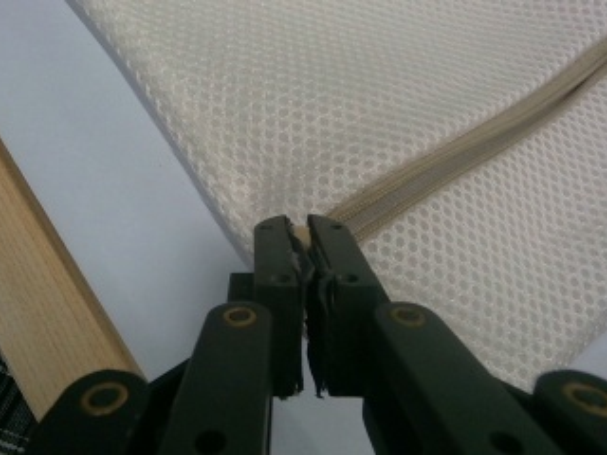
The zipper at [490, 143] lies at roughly 5.7 in from the camera.
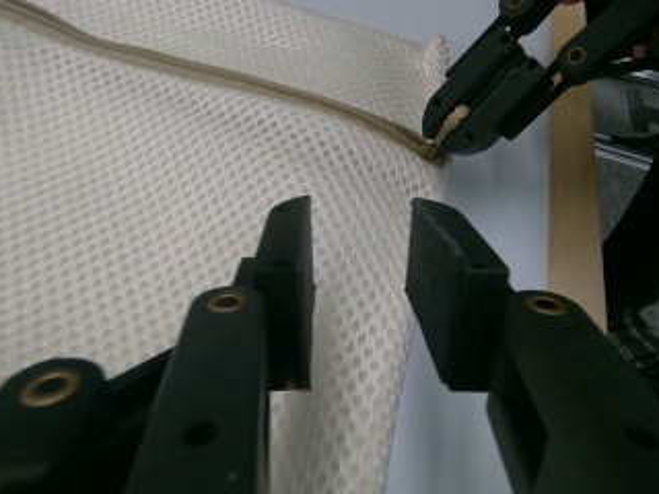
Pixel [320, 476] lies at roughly 4.3 in from the camera.
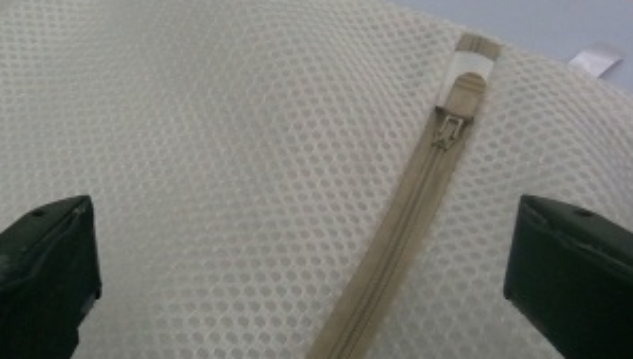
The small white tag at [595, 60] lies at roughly 6.8 in from the camera.
